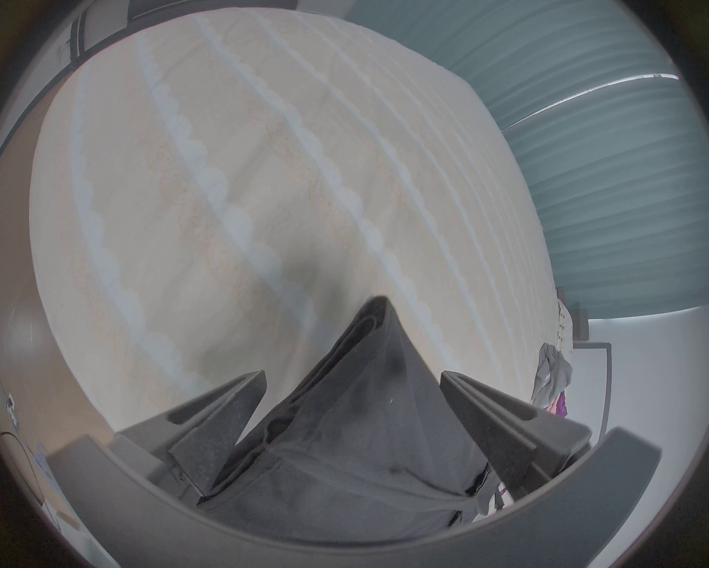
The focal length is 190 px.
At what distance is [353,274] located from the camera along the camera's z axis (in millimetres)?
136

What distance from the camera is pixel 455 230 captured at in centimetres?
21.2

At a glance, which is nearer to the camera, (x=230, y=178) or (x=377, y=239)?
(x=230, y=178)

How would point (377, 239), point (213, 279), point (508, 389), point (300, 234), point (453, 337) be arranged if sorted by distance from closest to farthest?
point (213, 279) < point (300, 234) < point (377, 239) < point (453, 337) < point (508, 389)

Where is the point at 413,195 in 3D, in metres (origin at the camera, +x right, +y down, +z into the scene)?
(0.060, -0.089, 0.178)

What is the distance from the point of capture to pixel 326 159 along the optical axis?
0.131 m

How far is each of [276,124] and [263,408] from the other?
0.632 ft

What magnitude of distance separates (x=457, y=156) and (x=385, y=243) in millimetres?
249

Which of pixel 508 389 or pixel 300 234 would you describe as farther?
pixel 508 389

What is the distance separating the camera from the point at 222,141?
9.1cm

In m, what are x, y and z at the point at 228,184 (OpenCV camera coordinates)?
(-0.076, -0.060, 0.094)

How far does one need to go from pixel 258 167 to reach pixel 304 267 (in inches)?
2.88

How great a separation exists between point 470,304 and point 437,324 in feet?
0.244

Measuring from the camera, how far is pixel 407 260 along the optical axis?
0.165 m

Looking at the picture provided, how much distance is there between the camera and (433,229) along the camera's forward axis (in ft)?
0.619

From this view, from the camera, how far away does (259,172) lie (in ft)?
0.343

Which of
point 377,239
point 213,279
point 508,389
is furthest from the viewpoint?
point 508,389

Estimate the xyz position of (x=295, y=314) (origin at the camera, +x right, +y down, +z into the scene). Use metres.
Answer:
(-0.035, 0.018, 0.112)

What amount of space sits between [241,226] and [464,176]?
317mm

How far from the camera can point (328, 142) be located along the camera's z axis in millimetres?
133

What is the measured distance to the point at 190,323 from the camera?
0.082 m

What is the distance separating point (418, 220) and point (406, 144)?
0.097 meters

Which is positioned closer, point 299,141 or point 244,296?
point 244,296
